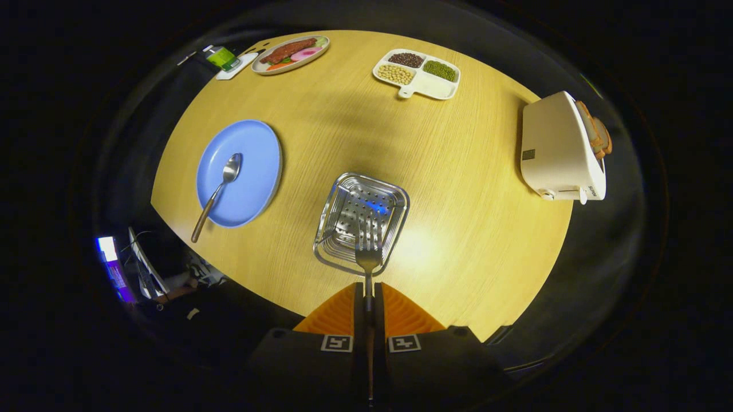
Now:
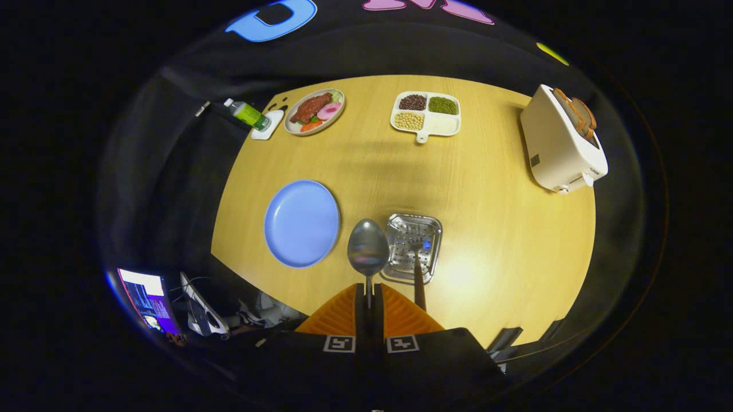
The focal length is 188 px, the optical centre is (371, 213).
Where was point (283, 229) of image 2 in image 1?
[217, 176]
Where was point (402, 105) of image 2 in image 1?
[392, 59]
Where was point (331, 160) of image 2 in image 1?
[289, 101]
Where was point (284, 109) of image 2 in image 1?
[260, 51]
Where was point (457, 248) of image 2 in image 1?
[417, 226]
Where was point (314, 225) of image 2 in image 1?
[250, 176]
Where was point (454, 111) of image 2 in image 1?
[453, 78]
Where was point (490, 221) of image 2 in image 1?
[461, 203]
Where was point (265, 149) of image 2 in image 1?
[225, 88]
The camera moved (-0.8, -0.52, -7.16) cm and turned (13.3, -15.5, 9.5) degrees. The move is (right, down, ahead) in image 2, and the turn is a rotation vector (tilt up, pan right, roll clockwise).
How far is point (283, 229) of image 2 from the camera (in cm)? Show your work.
In image 1: (217, 176)
Lens distortion: too large to triangulate
Estimated depth ≈ 41.6 cm
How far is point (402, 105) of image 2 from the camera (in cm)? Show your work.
In image 1: (392, 59)
Lens distortion: too large to triangulate
Estimated depth ≈ 39.5 cm
